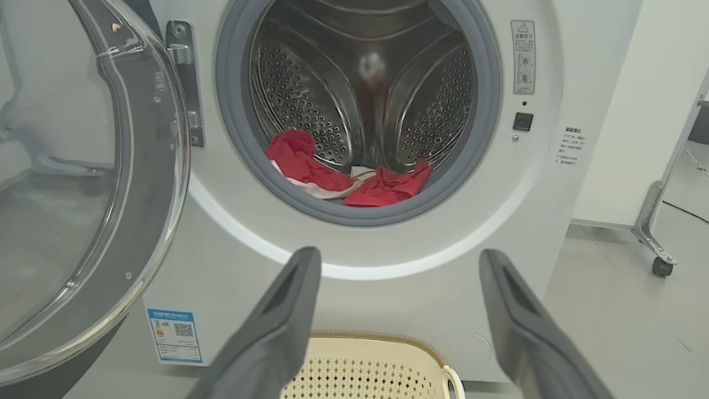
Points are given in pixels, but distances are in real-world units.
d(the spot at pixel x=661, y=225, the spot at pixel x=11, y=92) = 157.5 centimeters
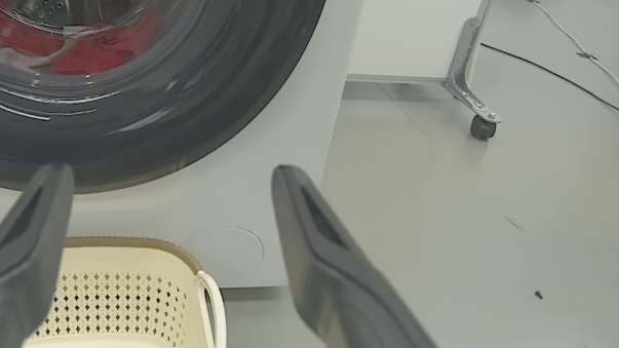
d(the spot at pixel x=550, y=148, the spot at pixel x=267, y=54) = 92.5 centimeters
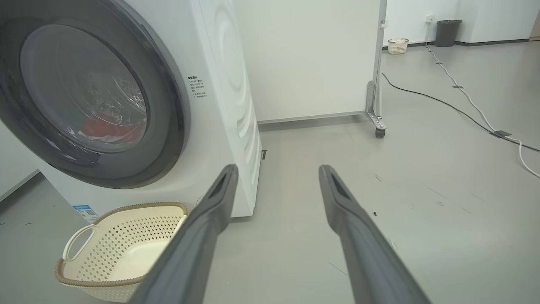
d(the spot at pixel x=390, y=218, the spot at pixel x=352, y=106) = 57.7 centimeters
